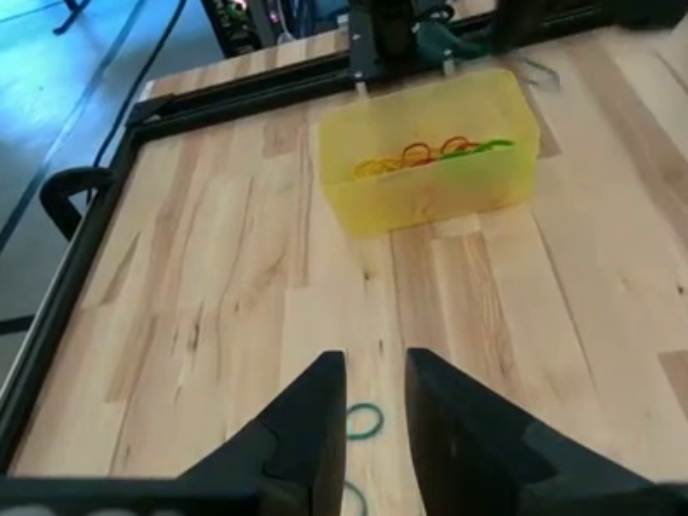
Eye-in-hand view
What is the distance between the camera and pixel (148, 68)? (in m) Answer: 3.090 metres
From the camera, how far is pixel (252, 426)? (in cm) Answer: 7.3 centimetres
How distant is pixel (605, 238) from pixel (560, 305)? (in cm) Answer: 7.7 centimetres
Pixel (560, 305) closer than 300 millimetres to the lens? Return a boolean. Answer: false
